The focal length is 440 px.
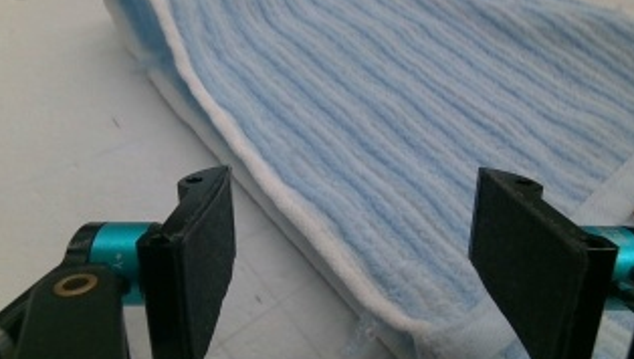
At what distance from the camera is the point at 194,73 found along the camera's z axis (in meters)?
0.182

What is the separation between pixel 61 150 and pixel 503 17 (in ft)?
0.815

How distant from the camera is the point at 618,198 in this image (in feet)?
0.606

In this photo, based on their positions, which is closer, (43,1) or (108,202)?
(108,202)

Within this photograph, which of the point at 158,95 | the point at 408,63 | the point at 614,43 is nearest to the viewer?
the point at 158,95

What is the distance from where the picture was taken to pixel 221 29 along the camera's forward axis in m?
0.211

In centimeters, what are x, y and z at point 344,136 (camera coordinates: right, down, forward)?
(1.1, -1.8, 18.5)

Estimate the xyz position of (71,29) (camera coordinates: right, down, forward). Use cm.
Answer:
(-11.2, -6.8, 19.6)

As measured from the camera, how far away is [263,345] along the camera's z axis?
122mm

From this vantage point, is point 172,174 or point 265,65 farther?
point 265,65

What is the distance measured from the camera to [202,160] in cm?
16.1

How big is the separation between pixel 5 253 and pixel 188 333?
0.088m

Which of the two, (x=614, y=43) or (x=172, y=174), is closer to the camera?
(x=172, y=174)

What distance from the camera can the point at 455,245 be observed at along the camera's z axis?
15.8cm

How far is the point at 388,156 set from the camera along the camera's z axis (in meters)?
0.182

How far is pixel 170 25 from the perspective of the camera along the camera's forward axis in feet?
0.605

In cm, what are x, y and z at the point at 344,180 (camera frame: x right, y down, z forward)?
(1.0, 0.0, 16.8)

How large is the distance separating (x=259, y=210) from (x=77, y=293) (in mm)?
91

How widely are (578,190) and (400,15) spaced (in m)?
0.144

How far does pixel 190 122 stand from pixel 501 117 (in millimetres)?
146

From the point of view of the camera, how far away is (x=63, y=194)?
140 millimetres

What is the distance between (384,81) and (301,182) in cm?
8.3

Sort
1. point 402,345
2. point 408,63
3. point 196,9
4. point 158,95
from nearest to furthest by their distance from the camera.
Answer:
point 402,345, point 158,95, point 196,9, point 408,63
